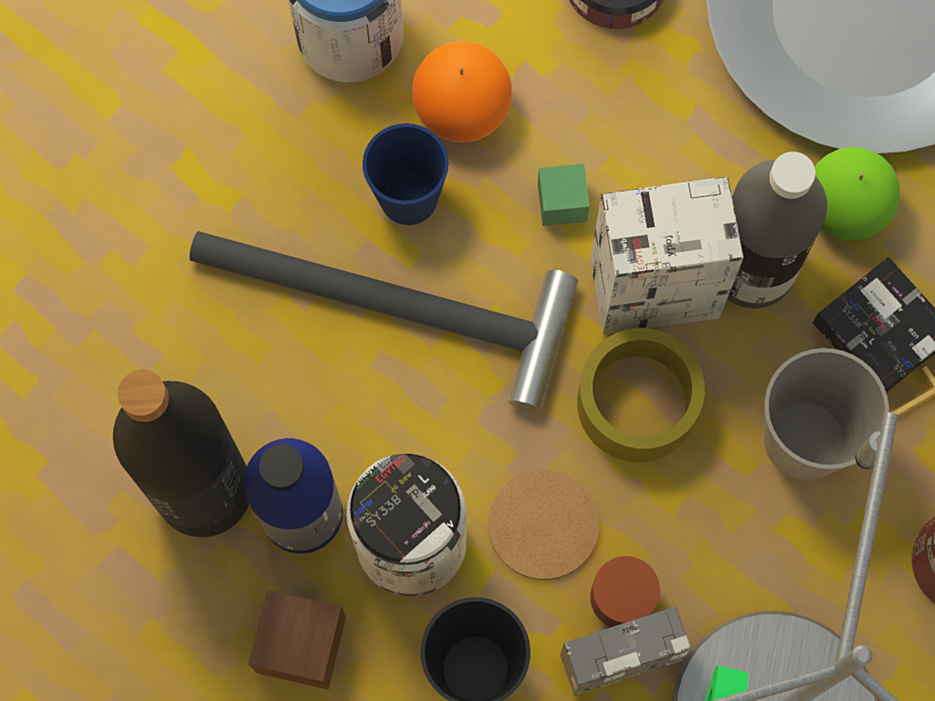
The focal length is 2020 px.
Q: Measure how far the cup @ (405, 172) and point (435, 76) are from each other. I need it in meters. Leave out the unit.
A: 0.09
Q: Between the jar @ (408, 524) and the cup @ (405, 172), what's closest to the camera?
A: jar
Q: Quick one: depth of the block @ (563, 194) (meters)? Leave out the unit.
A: 1.59
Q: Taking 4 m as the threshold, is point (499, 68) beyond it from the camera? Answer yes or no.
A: No.
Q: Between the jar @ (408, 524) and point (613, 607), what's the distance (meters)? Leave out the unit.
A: 0.19
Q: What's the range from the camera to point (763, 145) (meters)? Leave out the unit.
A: 1.64
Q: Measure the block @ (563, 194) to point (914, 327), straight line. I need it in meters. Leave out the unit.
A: 0.29
